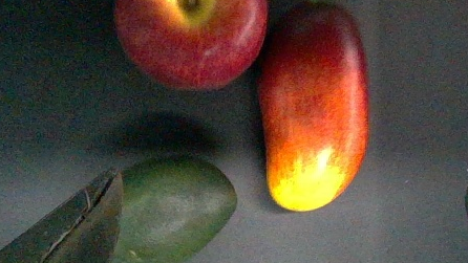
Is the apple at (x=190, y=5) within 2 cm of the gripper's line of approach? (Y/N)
N
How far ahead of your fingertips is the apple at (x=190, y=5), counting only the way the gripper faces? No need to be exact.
8 cm
